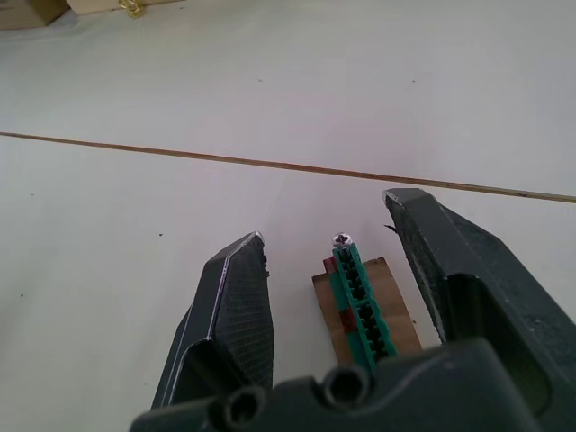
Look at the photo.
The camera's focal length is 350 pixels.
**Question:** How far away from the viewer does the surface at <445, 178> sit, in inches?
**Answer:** 5.5 inches

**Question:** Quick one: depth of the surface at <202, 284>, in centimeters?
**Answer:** 7.7 centimeters

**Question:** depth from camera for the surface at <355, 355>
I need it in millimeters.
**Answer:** 105 millimeters

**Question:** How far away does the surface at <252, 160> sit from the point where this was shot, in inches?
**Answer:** 6.7 inches

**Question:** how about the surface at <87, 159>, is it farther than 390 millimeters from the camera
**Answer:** no

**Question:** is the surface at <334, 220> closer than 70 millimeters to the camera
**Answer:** no

